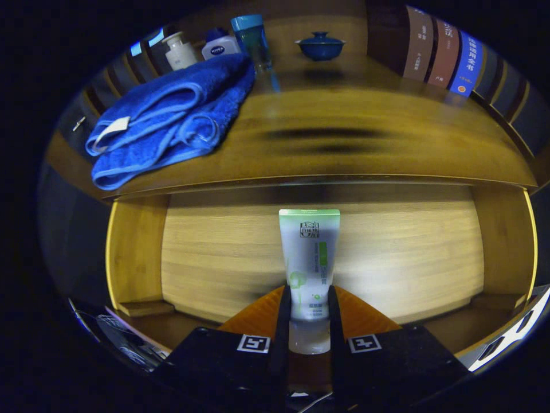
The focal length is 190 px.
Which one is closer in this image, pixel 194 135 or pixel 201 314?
pixel 194 135

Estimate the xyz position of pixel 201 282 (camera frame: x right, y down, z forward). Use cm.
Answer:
(-10.5, 11.3, 22.1)

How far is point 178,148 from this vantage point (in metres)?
0.130

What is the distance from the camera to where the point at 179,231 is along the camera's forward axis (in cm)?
25.6

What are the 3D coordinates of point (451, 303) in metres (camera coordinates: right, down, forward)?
(0.217, 0.144, 0.125)

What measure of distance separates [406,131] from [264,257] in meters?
0.204

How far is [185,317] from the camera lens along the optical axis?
20.0 cm

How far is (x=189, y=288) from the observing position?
222mm

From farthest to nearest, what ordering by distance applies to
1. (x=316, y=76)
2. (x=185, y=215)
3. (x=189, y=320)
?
(x=185, y=215), (x=189, y=320), (x=316, y=76)

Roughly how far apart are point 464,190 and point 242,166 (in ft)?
0.986

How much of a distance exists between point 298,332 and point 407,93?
0.282 m

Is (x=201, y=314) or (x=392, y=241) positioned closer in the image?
(x=392, y=241)

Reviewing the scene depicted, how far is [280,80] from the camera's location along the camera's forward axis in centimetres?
16.6

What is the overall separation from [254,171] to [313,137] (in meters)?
0.047

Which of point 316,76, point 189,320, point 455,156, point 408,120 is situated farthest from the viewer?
point 189,320

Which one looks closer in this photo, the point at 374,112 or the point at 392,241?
the point at 374,112

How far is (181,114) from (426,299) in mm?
326

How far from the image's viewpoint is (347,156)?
105mm

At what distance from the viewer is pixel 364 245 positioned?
0.186 metres

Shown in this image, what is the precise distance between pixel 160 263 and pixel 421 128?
37.0cm

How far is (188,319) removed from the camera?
0.198 metres

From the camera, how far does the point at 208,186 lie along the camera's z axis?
12.4cm

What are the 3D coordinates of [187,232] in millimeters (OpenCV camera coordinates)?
(-129, 41, 251)
